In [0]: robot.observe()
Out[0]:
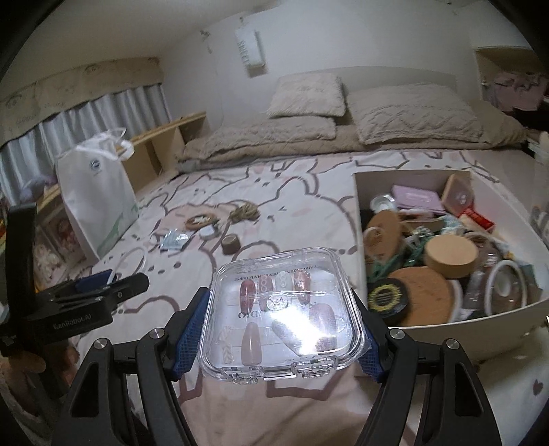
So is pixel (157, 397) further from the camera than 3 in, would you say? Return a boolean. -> False
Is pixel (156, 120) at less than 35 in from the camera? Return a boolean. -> False
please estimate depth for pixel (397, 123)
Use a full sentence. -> Seen from the camera, pixel (397, 123) lies at a depth of 27 in.
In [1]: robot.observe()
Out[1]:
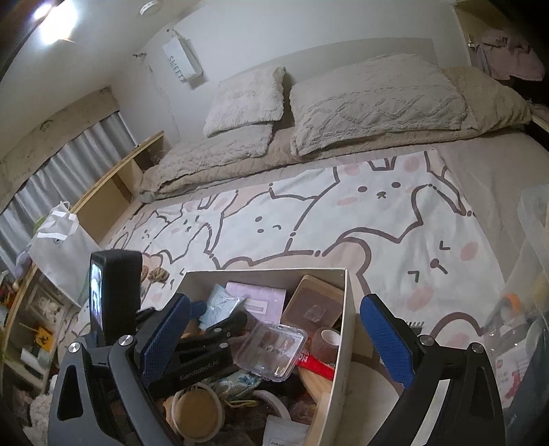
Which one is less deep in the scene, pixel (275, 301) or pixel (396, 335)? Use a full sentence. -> Out of pixel (275, 301) and pixel (396, 335), closest to the camera is pixel (396, 335).
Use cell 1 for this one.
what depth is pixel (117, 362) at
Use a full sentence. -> As far as I can tell, pixel (117, 362) is 2 in from the camera.
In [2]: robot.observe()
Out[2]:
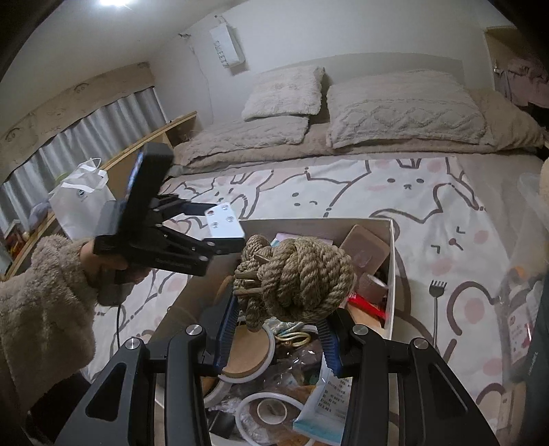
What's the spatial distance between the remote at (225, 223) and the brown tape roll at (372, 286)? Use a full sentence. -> A straight line from the remote at (225, 223) to the brown tape roll at (372, 286) would be 8 in long.
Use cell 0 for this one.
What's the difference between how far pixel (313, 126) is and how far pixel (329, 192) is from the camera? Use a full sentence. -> Measured from the camera, pixel (313, 126) sits behind pixel (329, 192) by 12 in.
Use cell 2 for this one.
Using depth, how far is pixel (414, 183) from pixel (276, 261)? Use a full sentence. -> A straight line from pixel (414, 183) to pixel (276, 261) would be 21 in long.
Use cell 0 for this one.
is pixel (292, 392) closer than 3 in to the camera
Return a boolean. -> False
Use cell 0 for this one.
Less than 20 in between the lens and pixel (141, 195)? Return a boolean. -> False
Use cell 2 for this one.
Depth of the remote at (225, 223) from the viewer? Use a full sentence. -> The distance from the camera to the remote at (225, 223) is 10 in.
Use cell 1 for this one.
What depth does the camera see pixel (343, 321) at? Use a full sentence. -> Seen from the camera, pixel (343, 321) lies at a depth of 7 in.
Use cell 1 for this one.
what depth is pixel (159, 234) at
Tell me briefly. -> In camera coordinates, pixel (159, 234) has a depth of 30 in.
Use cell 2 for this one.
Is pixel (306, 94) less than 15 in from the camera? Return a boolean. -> False
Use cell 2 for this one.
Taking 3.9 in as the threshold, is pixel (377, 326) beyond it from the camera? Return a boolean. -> True
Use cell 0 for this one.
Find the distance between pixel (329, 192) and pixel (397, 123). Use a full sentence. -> The segment joining pixel (329, 192) and pixel (397, 123) has a length of 21 in.
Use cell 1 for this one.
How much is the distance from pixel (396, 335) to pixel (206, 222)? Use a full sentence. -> The segment joining pixel (396, 335) and pixel (206, 222) has a length of 25 in.
